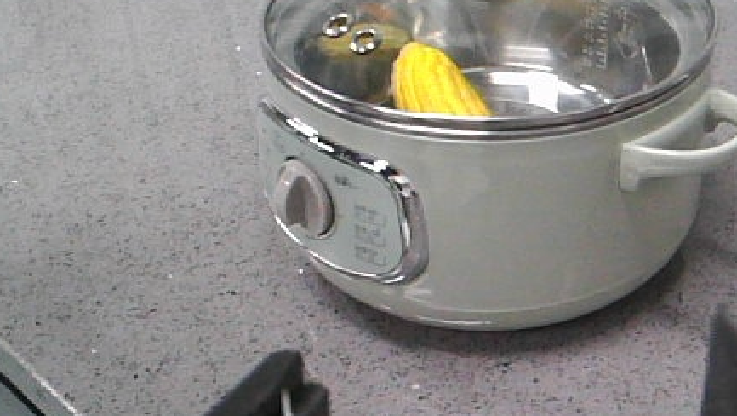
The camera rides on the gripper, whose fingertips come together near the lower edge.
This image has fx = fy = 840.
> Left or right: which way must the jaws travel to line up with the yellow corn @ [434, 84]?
left
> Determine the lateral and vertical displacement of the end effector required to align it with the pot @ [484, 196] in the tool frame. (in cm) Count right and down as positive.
[-0.9, 6.7]
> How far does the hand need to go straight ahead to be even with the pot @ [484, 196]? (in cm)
24.2
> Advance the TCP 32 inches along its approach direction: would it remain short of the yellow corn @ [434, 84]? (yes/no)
no
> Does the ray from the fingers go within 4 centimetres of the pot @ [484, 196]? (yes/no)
no
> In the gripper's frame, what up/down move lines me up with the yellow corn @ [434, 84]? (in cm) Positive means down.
4.7
